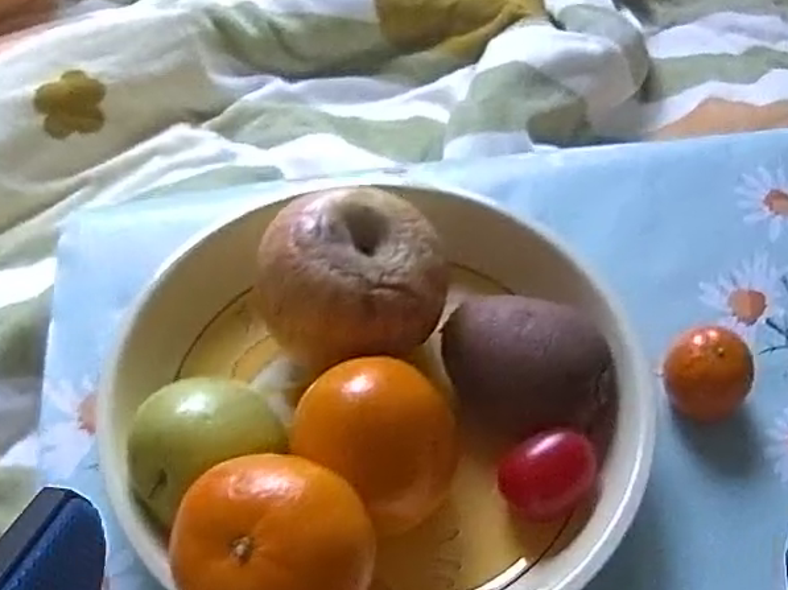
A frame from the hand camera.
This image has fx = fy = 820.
Measured in real life, the longer item of the red fruit at (547,473) and the large orange at (268,539) is the large orange.
Vertical direction in the photo, the fruit bowl at (466,580) to the red fruit at (547,473): up.
In this photo, the way the red fruit at (547,473) must go, left or right, to reach the large orange at (268,539) is left.
For the fruit bowl at (466,580) to get to the large orange at (268,539), it must be dragged across the image to the left.
